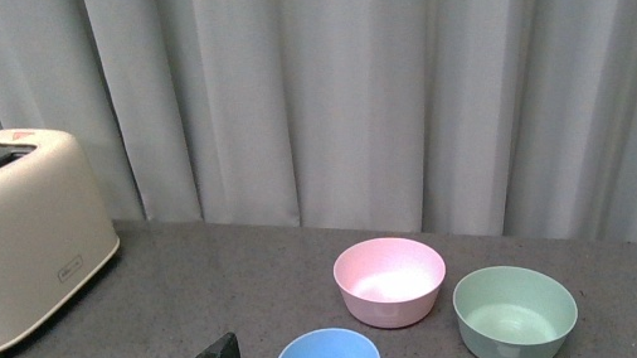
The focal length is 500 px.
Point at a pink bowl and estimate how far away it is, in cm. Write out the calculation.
Pixel: (389, 277)
Edge pixels: (336, 282), (441, 282)
Apparent span = 441 − 336 = 105 px
Real span ≈ 11.2 cm
Depth = focal length × real span ÷ apparent span = 500 × 11.2 ÷ 105 = 53.3 cm
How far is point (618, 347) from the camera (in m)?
0.495
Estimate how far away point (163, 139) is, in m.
0.631
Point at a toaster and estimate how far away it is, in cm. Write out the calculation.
Pixel: (54, 237)
Edge pixels: (55, 131), (55, 310)
Apparent span = 310 − 131 = 179 px
Real span ≈ 19.7 cm
Depth = focal length × real span ÷ apparent span = 500 × 19.7 ÷ 179 = 55.0 cm
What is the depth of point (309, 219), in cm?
71.1
